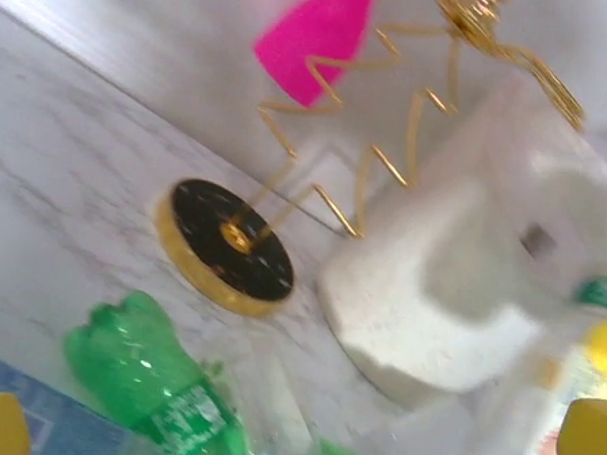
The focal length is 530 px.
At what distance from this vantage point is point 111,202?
0.45 m

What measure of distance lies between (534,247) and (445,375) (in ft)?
0.55

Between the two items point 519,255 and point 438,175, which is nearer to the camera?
point 519,255

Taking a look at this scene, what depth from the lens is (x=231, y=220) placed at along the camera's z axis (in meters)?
0.53

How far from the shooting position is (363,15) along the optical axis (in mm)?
501

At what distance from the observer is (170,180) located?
1.754 ft

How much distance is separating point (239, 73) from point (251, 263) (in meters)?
0.23

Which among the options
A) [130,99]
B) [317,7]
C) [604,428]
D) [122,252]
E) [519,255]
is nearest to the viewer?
[604,428]

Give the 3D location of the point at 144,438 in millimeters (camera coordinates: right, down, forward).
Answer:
(-78, 104, 252)

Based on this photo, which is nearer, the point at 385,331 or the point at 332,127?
the point at 385,331

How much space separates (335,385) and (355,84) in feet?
1.15

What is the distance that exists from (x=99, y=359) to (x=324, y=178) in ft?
1.57

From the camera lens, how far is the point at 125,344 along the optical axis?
290 mm

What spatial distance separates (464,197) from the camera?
485 mm

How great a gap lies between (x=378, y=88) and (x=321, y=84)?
0.688ft

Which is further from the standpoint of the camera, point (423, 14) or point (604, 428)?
point (423, 14)

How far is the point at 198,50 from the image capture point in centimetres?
58.5

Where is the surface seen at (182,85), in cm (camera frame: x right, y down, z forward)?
(-13.8, -16.0, 60.8)

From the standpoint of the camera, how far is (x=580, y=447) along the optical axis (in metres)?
0.09

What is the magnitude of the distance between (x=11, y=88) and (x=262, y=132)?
290mm

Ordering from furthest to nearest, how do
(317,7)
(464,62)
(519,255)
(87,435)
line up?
1. (464,62)
2. (317,7)
3. (519,255)
4. (87,435)

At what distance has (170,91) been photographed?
609 mm

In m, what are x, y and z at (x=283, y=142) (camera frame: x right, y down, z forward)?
(-0.025, -0.103, 0.660)
